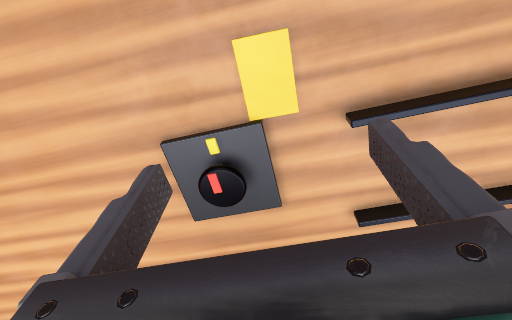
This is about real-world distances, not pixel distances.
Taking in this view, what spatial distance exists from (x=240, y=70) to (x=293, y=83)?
5.6 cm

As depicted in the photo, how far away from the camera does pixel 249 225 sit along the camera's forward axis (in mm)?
392

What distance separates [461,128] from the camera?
314 millimetres

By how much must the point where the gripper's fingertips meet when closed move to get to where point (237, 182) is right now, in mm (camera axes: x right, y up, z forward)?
(-24, -26, 163)

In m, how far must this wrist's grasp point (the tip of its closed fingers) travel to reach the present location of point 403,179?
0.070

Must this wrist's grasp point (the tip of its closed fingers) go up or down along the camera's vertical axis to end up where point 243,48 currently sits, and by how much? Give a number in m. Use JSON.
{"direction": "up", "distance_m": 0.108}

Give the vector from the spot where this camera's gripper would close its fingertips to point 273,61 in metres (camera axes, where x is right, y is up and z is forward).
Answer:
(0.014, 0.097, 0.127)

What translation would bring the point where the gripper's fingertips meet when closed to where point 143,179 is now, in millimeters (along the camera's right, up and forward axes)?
(-60, -10, -11)

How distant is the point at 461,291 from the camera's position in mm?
47

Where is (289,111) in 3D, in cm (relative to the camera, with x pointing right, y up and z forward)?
(3.6, 5.3, 30.5)

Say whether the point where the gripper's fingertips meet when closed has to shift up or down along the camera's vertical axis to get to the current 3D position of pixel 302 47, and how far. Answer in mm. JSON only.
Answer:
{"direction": "up", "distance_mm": 110}

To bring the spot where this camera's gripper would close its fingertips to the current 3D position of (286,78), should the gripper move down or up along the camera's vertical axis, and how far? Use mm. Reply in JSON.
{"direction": "up", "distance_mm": 83}

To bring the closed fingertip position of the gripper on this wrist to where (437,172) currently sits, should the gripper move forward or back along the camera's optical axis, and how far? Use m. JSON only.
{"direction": "back", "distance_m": 0.059}

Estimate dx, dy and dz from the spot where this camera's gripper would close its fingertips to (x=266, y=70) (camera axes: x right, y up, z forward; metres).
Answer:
(0.007, 0.090, 0.132)

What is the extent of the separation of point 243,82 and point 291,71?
50 mm

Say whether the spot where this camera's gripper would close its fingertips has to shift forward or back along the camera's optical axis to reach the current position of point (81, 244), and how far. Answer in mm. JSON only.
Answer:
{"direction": "back", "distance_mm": 47}

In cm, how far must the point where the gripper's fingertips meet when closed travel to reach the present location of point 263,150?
16.9

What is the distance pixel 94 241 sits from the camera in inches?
4.13

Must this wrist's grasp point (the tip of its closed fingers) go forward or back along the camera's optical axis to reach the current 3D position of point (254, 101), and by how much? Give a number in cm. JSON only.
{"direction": "forward", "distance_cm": 14.8}

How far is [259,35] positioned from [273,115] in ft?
0.269
